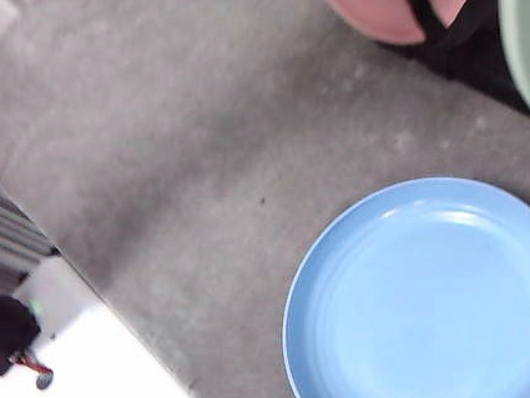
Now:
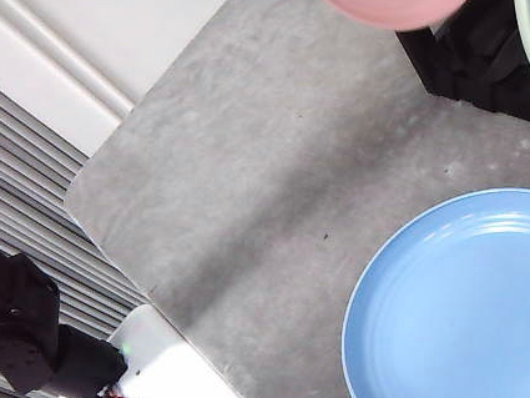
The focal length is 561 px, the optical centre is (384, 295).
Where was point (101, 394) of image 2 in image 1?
[12, 359]
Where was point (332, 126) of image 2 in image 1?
[269, 67]
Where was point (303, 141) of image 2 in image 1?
[235, 80]
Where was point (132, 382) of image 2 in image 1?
[47, 347]
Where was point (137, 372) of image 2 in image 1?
[52, 336]
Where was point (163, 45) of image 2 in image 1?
out of view
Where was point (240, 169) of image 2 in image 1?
[161, 104]
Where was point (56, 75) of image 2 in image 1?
out of view
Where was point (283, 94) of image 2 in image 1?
[211, 16]
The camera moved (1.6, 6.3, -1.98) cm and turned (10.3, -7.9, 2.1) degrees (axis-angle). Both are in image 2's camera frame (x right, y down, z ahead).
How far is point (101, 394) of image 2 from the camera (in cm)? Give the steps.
Match in image 1: (12, 359)
Lens distortion: small
With the camera's turn undone = (12, 359) rotated by (-10.3, 7.9, -2.1) degrees = (108, 467)
Shift in y = 467 − 394 = 73 px
Pixels from centre = 467 − 295 = 172 px
Depth = (focal length × move down − pixels from centre × move ahead) / shift = (561 × 6.3 − 172 × (-1.98)) / 73 = (3534.3 − (-340.56)) / 73 = 3874.86 / 73 = 53.1 cm
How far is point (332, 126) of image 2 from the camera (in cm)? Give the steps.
Match in image 1: (269, 67)
Lens distortion: small
With the camera's turn undone = (269, 67) rotated by (-10.3, 7.9, -2.1) degrees = (346, 183)
Shift in y = 183 − 126 = 57 px
Pixels from centre = 183 − 295 = -112 px
Depth = (focal length × move down − pixels from centre × move ahead) / shift = (561 × 6.3 − (-112) × (-1.98)) / 57 = (3534.3 − 221.76) / 57 = 3312.54 / 57 = 58.1 cm
